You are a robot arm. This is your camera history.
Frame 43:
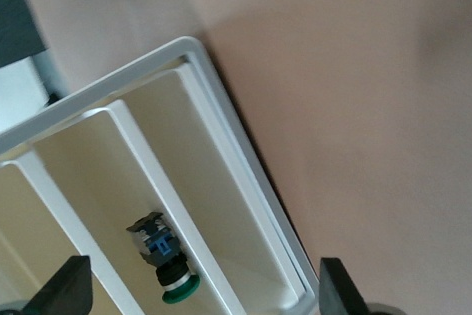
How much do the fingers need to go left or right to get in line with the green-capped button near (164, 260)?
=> Something like 1.9 inches to the left.
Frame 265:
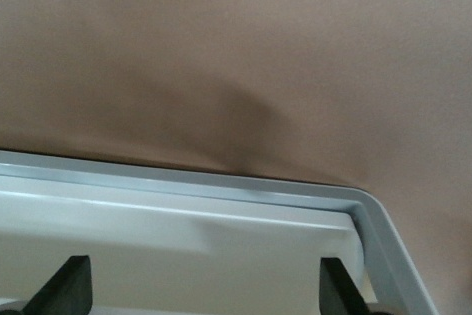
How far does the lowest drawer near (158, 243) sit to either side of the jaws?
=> 1.1 inches to the left.
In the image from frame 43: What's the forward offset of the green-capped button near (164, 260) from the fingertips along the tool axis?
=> It's 6.8 inches.
